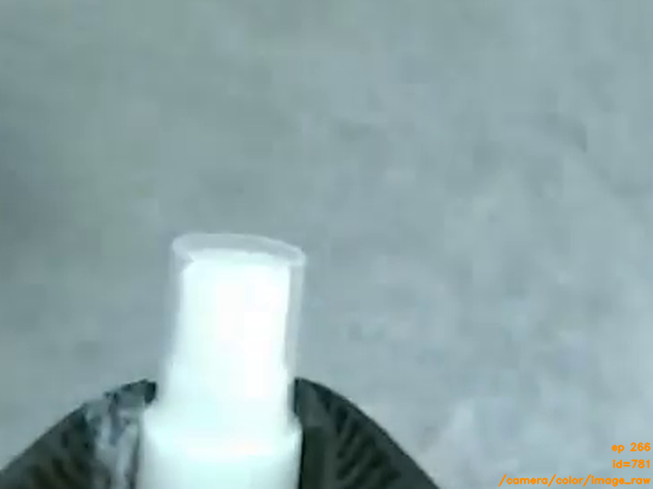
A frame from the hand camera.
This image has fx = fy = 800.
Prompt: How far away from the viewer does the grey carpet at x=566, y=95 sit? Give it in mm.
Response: 233

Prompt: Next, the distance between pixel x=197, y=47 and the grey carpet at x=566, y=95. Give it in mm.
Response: 105

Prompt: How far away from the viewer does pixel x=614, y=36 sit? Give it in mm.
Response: 233

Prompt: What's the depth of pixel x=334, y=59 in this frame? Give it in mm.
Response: 228

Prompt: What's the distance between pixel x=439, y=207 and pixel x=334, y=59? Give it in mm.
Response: 51

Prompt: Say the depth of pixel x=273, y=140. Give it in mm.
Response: 227

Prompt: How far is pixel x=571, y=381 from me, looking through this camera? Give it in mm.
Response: 233

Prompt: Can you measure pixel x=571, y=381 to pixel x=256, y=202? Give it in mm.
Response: 102

